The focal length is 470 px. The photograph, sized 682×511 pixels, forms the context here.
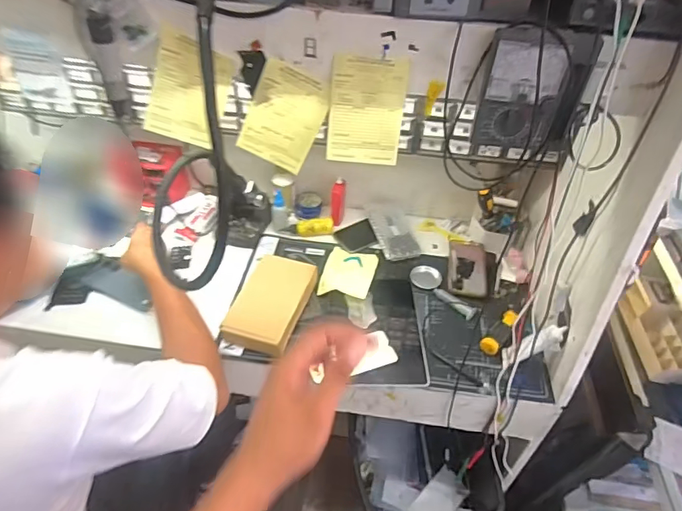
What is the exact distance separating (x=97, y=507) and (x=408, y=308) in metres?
0.627

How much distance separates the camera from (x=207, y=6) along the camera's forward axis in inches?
21.37

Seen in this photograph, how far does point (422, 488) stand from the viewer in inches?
42.50

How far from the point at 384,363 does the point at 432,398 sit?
111 mm

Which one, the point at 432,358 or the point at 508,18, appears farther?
the point at 432,358

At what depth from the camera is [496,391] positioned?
78.8cm

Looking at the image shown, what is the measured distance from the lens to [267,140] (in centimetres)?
71.9

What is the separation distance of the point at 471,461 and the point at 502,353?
277mm

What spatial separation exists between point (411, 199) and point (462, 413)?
0.531 metres

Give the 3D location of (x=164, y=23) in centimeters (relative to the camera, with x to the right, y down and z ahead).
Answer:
(-23.8, -31.3, 62.8)

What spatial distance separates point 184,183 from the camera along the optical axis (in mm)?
1119

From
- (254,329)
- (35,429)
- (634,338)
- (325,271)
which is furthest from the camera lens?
(634,338)

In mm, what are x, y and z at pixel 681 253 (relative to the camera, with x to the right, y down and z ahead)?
(686, -5, 941)

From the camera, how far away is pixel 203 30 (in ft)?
1.757

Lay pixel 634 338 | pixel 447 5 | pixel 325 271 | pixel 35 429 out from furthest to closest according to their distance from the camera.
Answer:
1. pixel 634 338
2. pixel 325 271
3. pixel 447 5
4. pixel 35 429

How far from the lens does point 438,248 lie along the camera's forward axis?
107.0 cm

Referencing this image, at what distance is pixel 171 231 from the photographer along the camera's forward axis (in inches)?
39.99

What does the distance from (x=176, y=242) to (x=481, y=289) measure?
2.157 feet

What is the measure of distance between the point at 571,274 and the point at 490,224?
11.58 inches

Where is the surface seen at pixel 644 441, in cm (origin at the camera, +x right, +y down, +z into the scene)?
(55.2, 33.8, 84.8)

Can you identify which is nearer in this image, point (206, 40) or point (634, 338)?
point (206, 40)

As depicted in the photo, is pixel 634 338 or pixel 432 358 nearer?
pixel 432 358

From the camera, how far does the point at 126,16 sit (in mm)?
644
